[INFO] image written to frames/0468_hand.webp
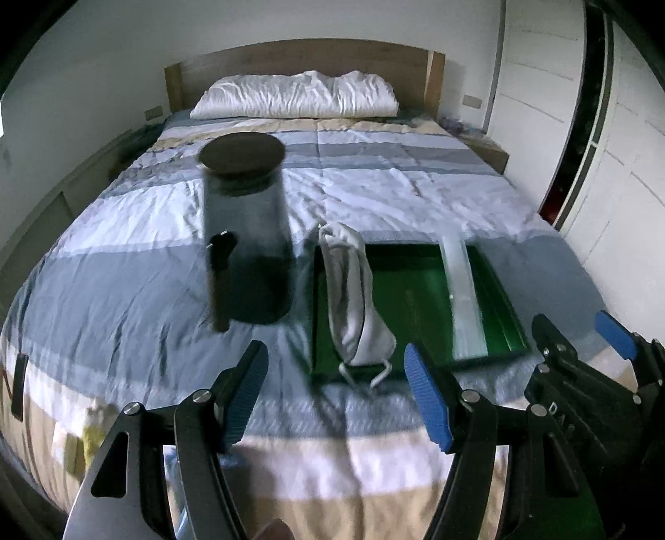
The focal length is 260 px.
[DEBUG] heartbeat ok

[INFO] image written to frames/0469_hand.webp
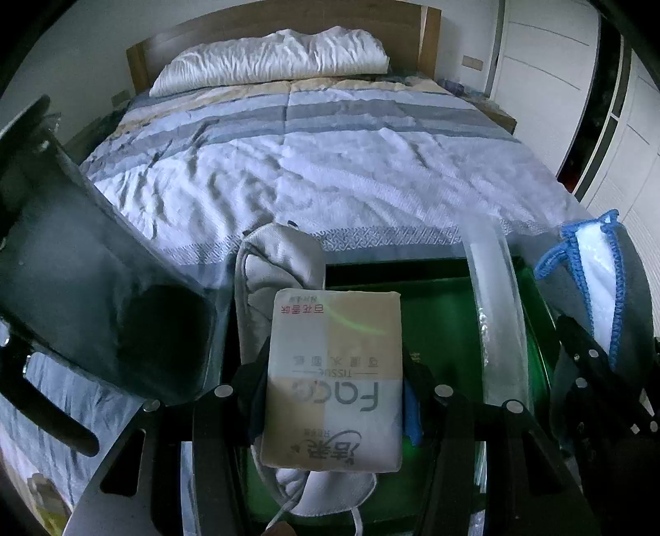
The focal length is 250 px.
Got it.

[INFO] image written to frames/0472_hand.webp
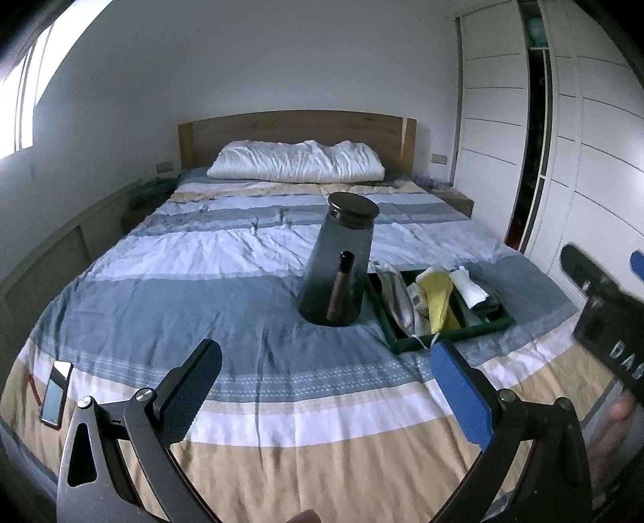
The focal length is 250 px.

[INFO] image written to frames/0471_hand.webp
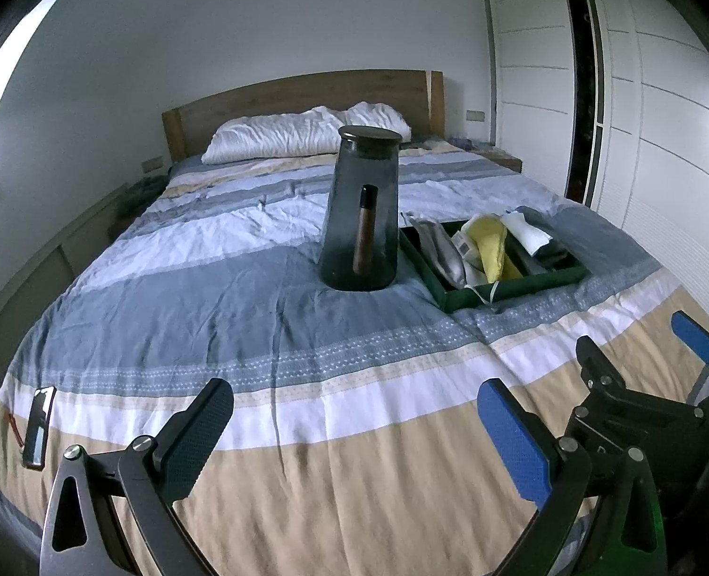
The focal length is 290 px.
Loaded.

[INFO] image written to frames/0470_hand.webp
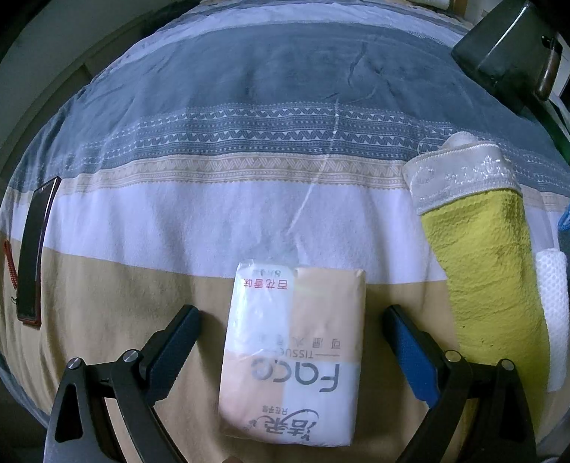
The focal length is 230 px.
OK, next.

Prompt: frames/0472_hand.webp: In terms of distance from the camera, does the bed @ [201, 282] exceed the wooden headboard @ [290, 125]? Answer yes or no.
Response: no

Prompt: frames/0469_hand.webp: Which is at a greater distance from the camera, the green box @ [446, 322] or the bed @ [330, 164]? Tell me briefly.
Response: The bed is the more distant one.

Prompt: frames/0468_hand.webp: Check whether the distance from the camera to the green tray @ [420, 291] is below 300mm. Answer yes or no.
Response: no

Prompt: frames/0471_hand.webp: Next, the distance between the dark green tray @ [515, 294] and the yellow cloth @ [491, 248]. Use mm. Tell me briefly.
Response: It's about 81mm.

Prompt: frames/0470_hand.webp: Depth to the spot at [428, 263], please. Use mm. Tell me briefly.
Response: 98mm, roughly.

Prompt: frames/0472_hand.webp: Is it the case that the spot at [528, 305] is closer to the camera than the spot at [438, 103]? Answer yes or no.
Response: yes

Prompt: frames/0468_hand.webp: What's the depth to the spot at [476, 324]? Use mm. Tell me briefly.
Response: I'd say 314mm.

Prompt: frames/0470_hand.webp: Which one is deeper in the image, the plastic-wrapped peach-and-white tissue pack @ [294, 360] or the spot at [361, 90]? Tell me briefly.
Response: The spot at [361, 90] is deeper.

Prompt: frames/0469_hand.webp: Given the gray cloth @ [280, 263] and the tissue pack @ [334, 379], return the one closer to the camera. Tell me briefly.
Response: The closer one is the tissue pack.

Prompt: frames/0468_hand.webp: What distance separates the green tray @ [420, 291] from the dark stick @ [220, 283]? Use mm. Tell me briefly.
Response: 301mm

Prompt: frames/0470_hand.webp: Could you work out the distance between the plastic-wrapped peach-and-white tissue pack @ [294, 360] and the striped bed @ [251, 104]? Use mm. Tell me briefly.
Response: Roughly 163mm.

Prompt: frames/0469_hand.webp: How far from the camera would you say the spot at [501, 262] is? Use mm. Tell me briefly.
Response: 203mm from the camera.

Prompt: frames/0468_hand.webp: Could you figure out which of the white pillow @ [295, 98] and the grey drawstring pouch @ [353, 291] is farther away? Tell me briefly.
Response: The more distant is the white pillow.

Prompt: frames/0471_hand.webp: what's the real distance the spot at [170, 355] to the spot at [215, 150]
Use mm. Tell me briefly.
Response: It comes to 1293mm.

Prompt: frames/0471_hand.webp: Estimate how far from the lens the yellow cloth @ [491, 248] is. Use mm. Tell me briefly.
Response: About 416mm.

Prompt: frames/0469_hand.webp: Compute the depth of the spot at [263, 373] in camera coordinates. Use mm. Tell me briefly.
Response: Somewhere near 85mm.

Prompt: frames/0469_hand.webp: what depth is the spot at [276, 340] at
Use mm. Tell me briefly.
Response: I'd say 91mm.

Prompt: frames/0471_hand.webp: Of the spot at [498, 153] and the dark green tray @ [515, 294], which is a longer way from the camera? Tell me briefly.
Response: The spot at [498, 153].

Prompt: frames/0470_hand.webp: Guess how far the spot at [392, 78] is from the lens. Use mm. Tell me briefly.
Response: Roughly 163mm from the viewpoint.

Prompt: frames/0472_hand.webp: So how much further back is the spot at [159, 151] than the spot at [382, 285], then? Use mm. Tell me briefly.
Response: My estimate is 1003mm.

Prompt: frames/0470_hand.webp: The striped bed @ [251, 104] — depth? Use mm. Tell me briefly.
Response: Looks like 152mm.

